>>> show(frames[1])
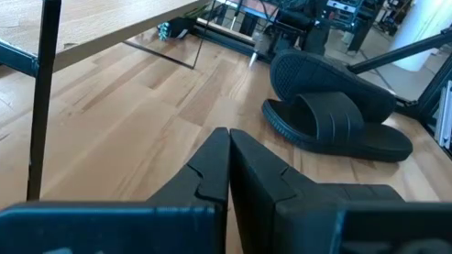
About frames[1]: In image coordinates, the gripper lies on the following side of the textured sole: left.
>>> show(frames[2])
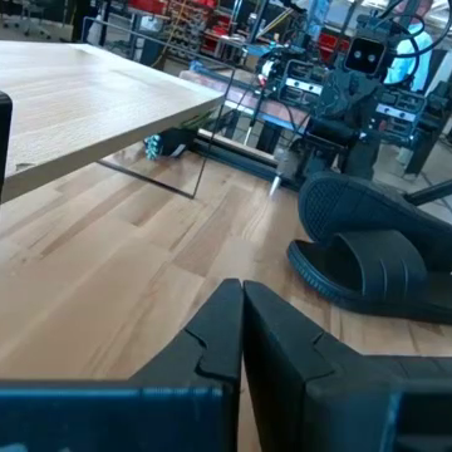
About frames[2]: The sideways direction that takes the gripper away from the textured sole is left.
